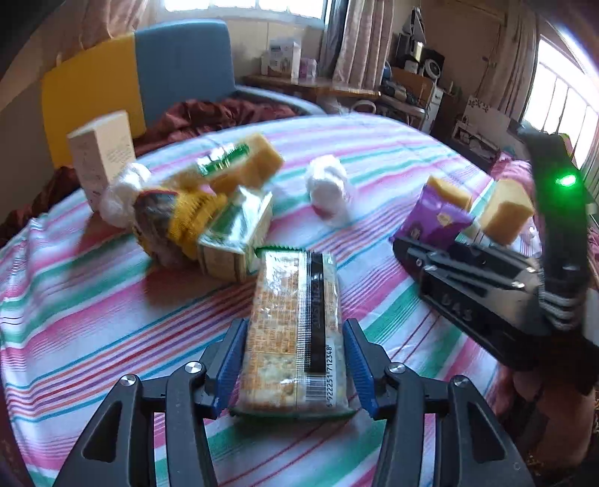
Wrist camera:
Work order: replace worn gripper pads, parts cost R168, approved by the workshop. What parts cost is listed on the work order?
R168

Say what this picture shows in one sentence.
A gripper's two jaws are on either side of a clear-wrapped pack of crackers or biscuits, with other small items scattered nearby.

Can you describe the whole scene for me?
Small packages, yellow blocks and crumpled white items are spread over striped fabric in a lived-in room. Black gripper jaws with blue tips reach in from the bottom, and another black device with a glowing green light is held at the right. Curtained windows and cluttered furniture are in the background.

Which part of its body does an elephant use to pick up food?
An elephant uses its trunk to pick up food.

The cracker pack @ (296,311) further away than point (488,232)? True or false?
false

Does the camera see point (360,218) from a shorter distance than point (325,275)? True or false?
false

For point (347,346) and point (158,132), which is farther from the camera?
point (158,132)

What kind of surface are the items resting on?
They are resting on a striped, multicoloured cloth.

